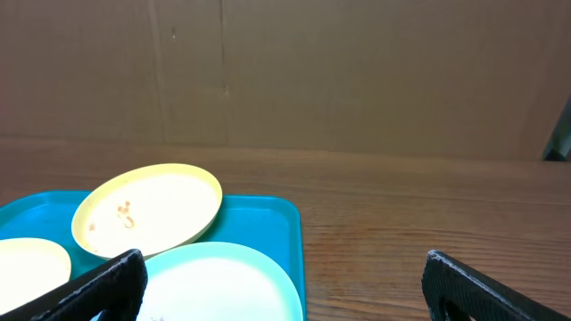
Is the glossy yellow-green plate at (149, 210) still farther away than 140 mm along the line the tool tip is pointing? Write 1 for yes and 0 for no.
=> 1
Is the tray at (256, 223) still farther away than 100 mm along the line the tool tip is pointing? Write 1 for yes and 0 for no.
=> 1
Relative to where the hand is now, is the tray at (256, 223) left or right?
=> To reach the tray at (256, 223), the hand has to go left.
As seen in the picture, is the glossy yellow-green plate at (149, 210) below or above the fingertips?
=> The glossy yellow-green plate at (149, 210) appears above the fingertips in the picture.
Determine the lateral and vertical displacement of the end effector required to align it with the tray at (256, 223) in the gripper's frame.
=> The in-plane displacement from the gripper axis to the tray at (256, 223) amounts to 38 mm left and 173 mm down.
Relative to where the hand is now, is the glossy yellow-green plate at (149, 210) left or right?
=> Measured against the claw, the glossy yellow-green plate at (149, 210) lies left.
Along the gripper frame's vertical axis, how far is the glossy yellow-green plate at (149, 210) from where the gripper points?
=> The TCP, moving up or down in the gripper frame to center on the glossy yellow-green plate at (149, 210), needs to go 165 mm down.
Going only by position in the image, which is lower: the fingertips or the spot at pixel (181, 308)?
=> The spot at pixel (181, 308) is lower in the image.
